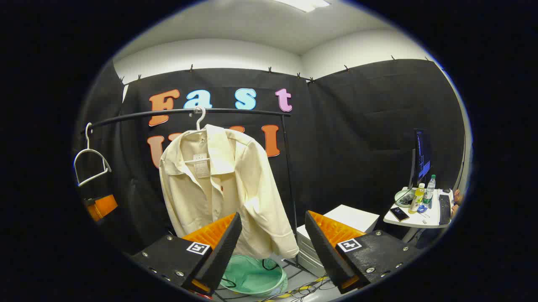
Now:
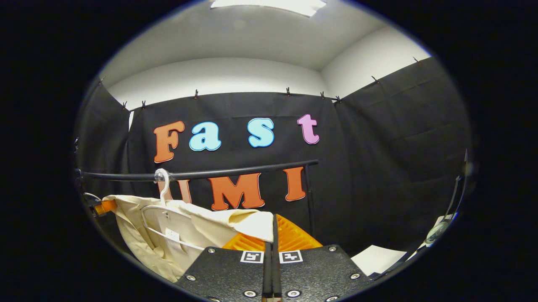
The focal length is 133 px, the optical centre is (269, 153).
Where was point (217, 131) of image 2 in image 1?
[209, 97]
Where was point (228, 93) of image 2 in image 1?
[219, 67]
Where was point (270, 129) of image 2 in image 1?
[253, 97]
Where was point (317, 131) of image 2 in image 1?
[291, 102]
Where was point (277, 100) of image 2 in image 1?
[260, 76]
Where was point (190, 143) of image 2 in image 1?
[185, 107]
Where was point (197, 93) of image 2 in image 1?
[192, 67]
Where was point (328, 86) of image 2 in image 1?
[305, 69]
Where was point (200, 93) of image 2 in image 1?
[194, 67]
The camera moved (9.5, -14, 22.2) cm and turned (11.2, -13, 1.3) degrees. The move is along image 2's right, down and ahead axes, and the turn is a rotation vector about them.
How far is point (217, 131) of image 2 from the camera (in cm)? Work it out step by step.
Same point in image 1: (209, 97)
Lens distortion: too large to triangulate
Estimated depth ≈ 89.9 cm
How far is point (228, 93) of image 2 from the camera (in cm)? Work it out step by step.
Same point in image 1: (219, 67)
Lens distortion: too large to triangulate
Estimated depth ≈ 100.8 cm
